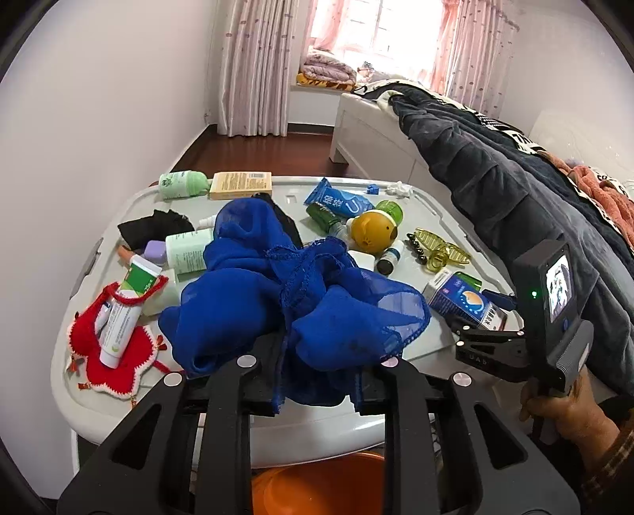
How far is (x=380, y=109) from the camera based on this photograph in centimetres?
85.1

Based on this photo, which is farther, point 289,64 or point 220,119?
point 220,119

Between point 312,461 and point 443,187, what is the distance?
2.140 ft

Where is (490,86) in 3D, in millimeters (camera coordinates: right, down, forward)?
(1936, -1932, 1702)

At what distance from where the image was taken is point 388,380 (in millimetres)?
71

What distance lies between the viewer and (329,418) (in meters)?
0.17

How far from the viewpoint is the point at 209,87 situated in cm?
142.8

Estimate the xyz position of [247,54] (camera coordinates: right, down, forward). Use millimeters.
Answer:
(-529, -1506, 1282)

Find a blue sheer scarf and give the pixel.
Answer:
(285, 285)

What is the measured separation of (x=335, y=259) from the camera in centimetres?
10.5

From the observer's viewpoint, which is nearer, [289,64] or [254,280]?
[254,280]

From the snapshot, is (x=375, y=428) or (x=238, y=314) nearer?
(x=238, y=314)

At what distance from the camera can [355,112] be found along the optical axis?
3.614 ft

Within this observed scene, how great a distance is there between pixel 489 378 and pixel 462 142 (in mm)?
522

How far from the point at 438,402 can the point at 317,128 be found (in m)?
2.26

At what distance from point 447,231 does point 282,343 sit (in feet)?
1.41

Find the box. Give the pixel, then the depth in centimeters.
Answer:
[464,297], 25.4 centimeters

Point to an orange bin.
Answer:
(317, 487)

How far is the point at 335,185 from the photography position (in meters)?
0.47

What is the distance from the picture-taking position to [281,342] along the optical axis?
0.09 meters
